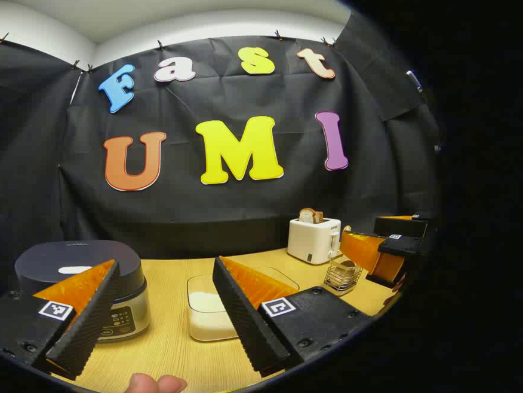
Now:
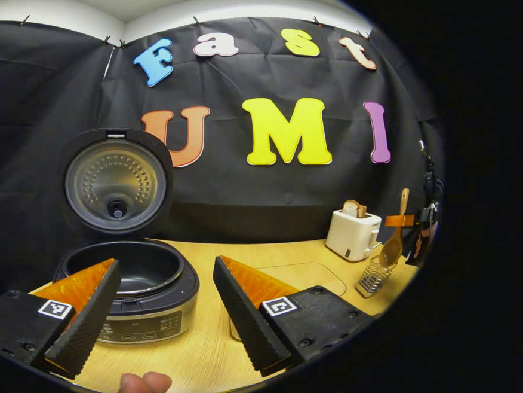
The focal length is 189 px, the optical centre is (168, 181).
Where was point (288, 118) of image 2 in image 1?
[239, 138]
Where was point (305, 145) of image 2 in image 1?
[256, 162]
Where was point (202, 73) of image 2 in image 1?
[160, 98]
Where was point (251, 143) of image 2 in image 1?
[203, 164]
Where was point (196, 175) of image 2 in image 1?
[153, 197]
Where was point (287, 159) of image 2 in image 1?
[239, 176]
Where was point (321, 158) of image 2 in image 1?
[272, 173]
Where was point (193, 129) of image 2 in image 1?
[150, 154]
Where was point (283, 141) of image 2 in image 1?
[235, 160]
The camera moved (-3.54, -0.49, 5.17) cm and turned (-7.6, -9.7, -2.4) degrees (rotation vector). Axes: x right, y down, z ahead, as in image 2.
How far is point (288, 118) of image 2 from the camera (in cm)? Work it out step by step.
Match in image 1: (239, 138)
Lens distortion: too large to triangulate
Depth ≈ 53.8 cm
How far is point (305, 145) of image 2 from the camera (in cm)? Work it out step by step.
Match in image 1: (256, 162)
Lens distortion: too large to triangulate
Depth ≈ 51.8 cm
